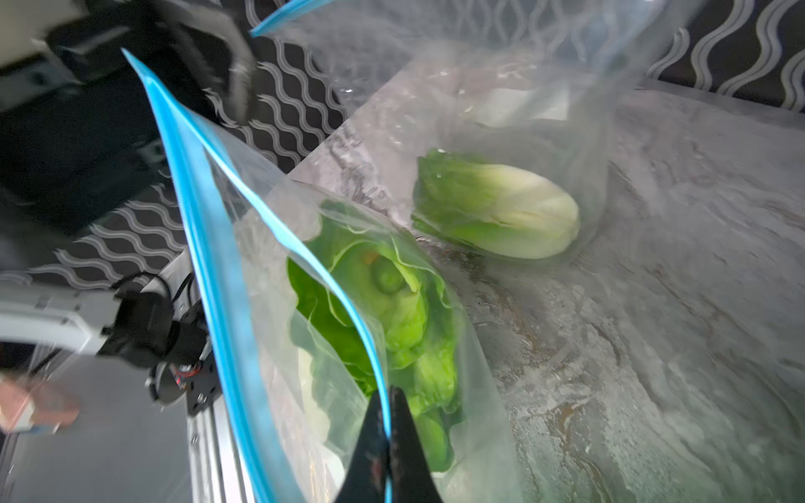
[request] What is the longest measurement of the chinese cabbages at (x=500, y=208) (cm)?
[reply] 17.9
